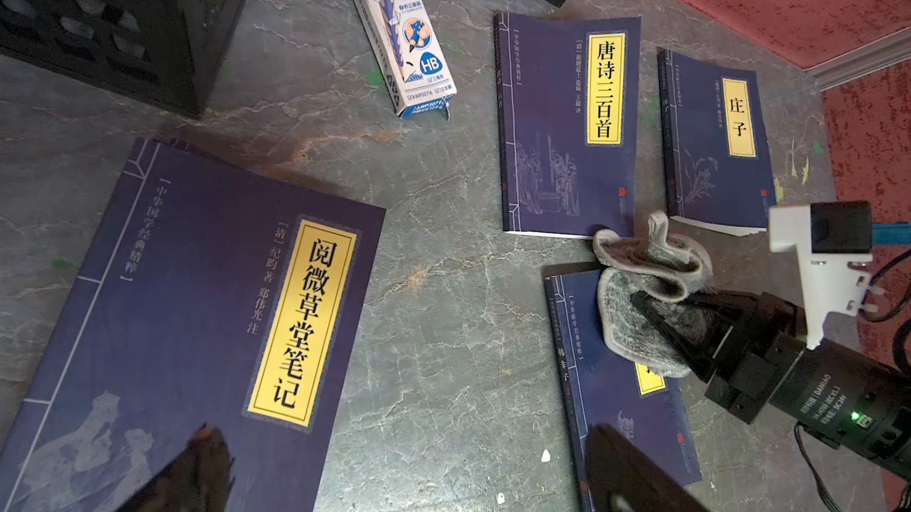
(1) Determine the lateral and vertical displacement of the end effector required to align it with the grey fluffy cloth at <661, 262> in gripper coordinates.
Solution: 20.8 cm to the right; 6.3 cm down.
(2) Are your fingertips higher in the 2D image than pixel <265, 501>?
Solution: Yes.
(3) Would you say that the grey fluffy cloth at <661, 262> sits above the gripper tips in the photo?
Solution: Yes.
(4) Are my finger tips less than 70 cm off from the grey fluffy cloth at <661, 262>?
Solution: Yes.
